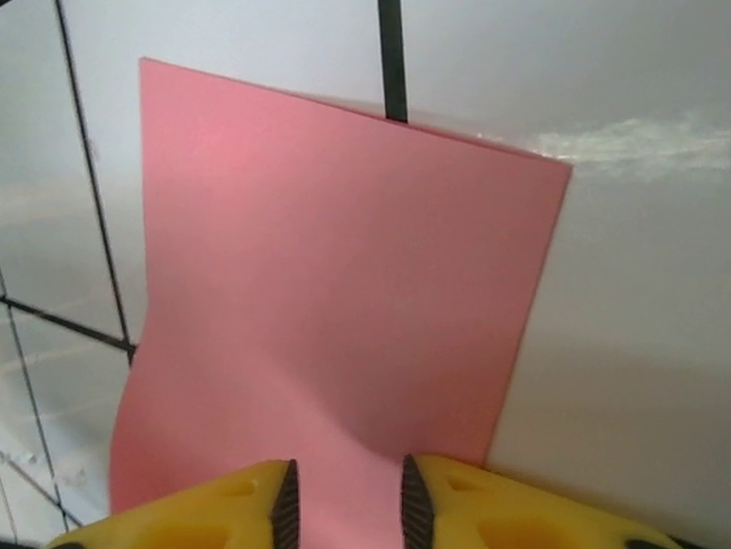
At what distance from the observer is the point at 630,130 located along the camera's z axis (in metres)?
0.063

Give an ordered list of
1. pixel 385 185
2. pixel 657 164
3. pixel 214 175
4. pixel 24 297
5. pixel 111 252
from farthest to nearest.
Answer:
pixel 24 297 > pixel 111 252 > pixel 214 175 > pixel 385 185 > pixel 657 164

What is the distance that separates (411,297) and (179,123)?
6.4cm

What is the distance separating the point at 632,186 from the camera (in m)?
0.064

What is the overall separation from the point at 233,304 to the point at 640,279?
8.1 centimetres

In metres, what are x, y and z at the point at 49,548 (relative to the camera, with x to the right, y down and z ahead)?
(-0.037, 0.032, 0.062)

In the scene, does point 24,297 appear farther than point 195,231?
Yes

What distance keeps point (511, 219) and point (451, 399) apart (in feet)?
0.101

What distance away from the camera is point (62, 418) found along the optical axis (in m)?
0.210

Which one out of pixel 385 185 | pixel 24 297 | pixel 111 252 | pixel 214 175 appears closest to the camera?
pixel 385 185

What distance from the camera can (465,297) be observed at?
0.268ft

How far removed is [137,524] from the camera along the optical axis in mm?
67

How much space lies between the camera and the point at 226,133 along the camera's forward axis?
0.106 metres

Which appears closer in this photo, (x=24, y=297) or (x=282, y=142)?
(x=282, y=142)

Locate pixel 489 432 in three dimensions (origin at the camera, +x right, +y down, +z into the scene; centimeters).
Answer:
(1.9, 2.4, 8.5)

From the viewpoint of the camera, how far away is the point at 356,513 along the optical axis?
0.359ft

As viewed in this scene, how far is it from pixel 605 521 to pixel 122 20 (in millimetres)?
128

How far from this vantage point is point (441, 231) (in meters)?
0.081

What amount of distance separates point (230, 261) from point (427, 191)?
52 millimetres

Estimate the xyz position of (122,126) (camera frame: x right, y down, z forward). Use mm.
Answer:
(-58, -35, 128)

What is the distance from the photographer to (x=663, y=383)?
0.067m

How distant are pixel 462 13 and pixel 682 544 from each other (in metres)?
0.073

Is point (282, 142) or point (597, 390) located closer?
point (597, 390)
